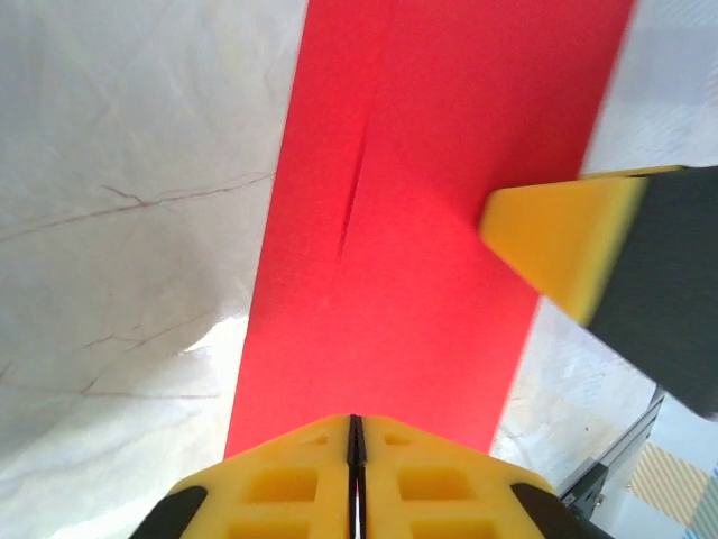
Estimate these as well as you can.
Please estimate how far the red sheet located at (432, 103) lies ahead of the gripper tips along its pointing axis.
5.8cm.
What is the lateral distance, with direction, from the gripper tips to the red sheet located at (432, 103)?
Right 2.1cm.
